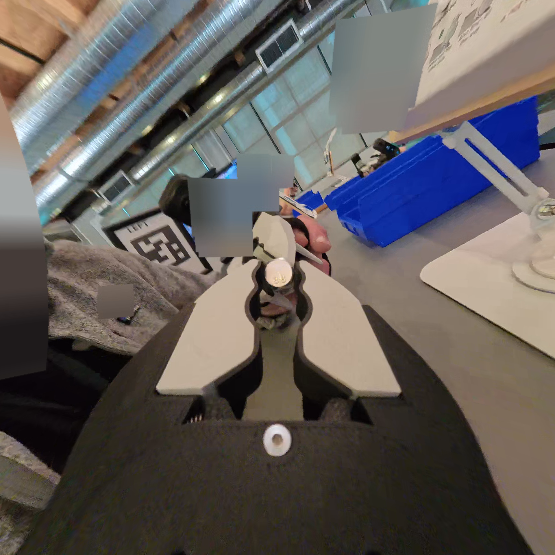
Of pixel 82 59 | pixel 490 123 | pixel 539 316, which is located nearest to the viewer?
pixel 539 316

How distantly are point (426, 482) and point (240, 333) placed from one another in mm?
59

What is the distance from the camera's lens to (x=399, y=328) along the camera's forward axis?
9.57 inches

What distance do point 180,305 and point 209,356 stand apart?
1.292ft

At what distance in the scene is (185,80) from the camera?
2.93 m

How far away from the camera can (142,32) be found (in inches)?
83.24

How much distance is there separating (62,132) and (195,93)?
2.31m

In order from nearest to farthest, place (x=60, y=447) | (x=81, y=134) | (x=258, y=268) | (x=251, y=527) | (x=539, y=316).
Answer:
(x=251, y=527) < (x=258, y=268) < (x=539, y=316) < (x=60, y=447) < (x=81, y=134)

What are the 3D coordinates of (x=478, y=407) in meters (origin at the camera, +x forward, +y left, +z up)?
(0.150, -0.130, -0.084)

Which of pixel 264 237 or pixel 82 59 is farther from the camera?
pixel 82 59

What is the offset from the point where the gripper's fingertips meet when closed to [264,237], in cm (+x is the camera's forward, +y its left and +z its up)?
(3.7, 1.1, 2.4)

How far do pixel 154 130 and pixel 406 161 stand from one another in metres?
4.93

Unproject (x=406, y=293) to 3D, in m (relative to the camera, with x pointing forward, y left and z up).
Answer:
(0.284, -0.157, -0.020)

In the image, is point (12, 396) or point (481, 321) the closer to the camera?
point (481, 321)

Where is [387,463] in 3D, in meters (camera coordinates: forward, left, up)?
(0.047, -0.022, -0.037)

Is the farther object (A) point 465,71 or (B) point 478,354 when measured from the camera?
(B) point 478,354

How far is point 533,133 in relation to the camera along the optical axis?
34.6cm

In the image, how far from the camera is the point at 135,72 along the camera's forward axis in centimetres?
286.0

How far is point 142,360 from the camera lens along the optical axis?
0.235ft

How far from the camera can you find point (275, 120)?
4.69 meters

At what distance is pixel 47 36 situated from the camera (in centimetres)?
222.7

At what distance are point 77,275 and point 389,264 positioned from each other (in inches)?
18.37

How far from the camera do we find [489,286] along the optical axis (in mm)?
219

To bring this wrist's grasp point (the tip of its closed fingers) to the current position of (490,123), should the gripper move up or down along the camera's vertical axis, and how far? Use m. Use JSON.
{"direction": "up", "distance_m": 0.212}

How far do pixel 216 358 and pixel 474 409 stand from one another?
176mm

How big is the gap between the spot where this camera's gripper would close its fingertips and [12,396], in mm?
290

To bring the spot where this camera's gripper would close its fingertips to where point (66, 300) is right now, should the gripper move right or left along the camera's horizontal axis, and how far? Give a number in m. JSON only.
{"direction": "left", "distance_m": 0.276}
